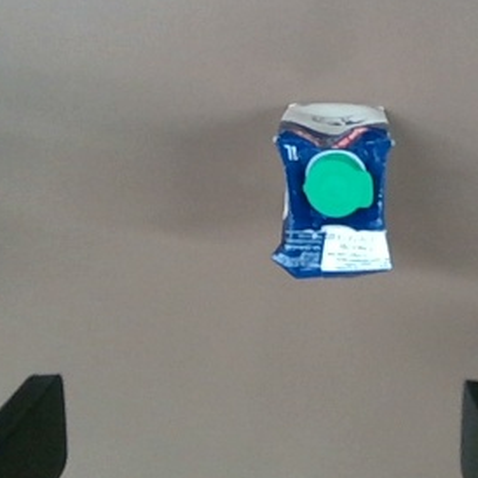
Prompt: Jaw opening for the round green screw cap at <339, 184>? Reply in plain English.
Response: Something like 0.033 m.

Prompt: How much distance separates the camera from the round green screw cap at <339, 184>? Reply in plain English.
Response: 0.342 m, roughly.

